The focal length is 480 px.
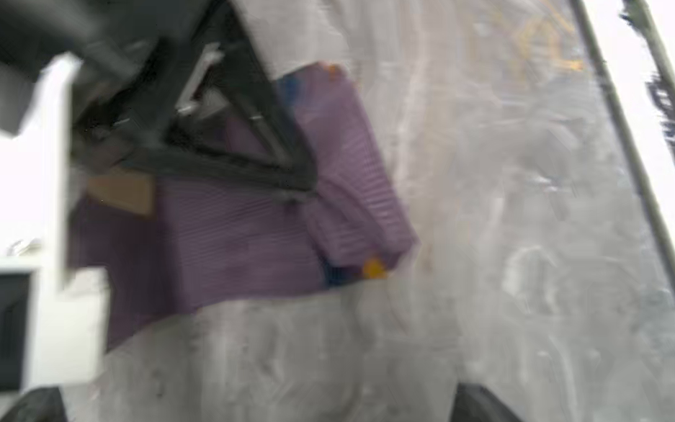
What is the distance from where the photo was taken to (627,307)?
0.200m

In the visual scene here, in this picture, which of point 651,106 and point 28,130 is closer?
point 28,130

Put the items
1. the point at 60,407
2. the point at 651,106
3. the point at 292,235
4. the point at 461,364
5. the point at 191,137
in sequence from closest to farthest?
the point at 60,407, the point at 191,137, the point at 651,106, the point at 461,364, the point at 292,235

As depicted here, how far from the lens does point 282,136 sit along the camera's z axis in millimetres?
200

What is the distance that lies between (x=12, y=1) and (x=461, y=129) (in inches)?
6.98

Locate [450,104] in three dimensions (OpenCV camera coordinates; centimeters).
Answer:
(4.8, -4.6, 22.1)

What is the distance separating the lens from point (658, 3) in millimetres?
192

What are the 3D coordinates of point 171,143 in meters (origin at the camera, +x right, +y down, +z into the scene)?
(-0.058, -0.022, 0.159)

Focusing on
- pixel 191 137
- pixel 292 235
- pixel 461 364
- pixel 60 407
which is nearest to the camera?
pixel 60 407

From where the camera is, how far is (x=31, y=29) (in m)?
0.131

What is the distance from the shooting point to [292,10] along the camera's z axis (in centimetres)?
25.0

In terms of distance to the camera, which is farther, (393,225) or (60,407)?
(393,225)

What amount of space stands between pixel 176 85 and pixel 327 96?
97 millimetres

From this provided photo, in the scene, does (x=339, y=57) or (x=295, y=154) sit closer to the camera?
(x=295, y=154)

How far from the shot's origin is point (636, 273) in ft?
0.651

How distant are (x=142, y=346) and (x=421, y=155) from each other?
19.6cm

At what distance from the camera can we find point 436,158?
0.223 metres

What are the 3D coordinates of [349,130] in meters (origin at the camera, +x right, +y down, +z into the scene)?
(0.004, -0.037, 0.230)

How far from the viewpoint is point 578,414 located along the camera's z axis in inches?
8.12

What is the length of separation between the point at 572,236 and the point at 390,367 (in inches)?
3.59

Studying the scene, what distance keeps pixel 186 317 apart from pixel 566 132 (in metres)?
0.209

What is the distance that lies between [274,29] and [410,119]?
89mm

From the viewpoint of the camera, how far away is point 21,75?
0.141 metres
